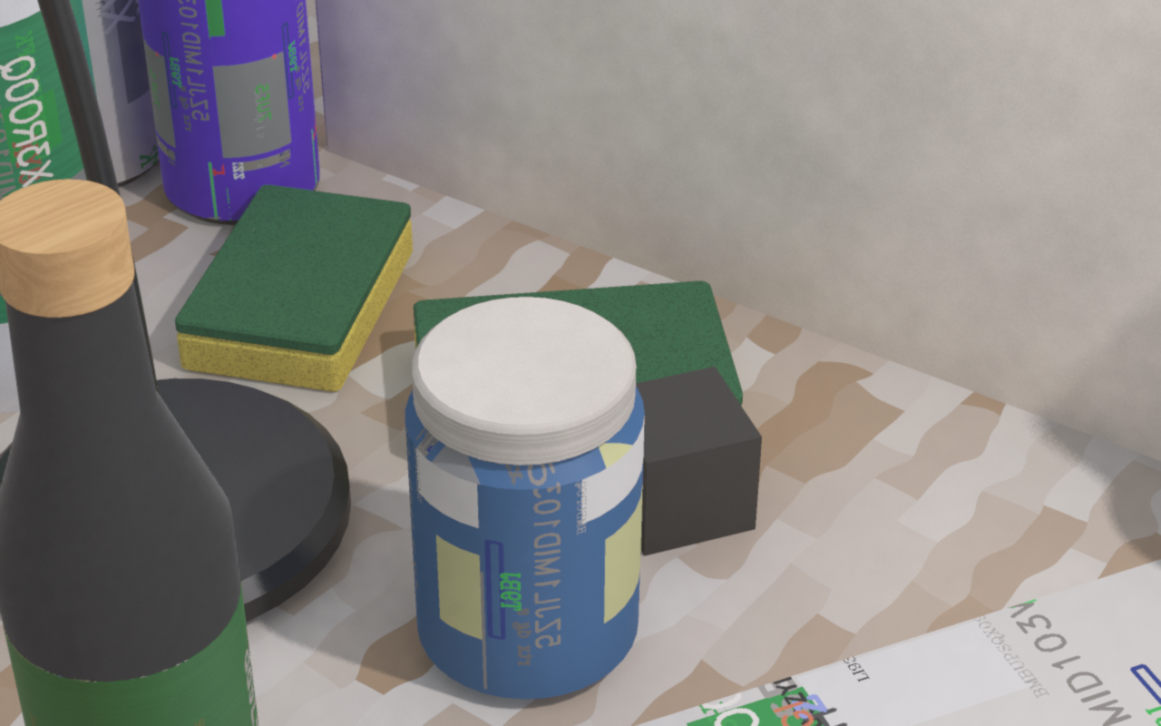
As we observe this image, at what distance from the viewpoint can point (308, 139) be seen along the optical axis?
2.907 ft

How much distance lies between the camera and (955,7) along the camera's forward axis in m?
0.72

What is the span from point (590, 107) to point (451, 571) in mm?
254

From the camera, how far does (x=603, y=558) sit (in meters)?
0.64

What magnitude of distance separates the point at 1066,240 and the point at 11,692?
384mm

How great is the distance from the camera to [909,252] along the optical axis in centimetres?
78.5

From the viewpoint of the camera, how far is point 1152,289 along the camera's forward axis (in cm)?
73.5

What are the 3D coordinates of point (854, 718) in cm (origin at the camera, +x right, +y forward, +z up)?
(8.6, 66.9, -11.1)

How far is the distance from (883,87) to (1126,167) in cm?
9.0

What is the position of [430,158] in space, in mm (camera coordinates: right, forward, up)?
(-63, 902, 86)

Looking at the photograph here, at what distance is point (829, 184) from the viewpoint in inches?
31.09

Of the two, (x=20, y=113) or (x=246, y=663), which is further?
(x=20, y=113)

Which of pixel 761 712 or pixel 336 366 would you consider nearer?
pixel 761 712

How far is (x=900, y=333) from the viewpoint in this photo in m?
0.81

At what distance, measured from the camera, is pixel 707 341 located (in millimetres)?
786

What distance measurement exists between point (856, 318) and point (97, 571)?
38.6 centimetres

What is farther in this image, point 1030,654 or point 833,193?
point 833,193
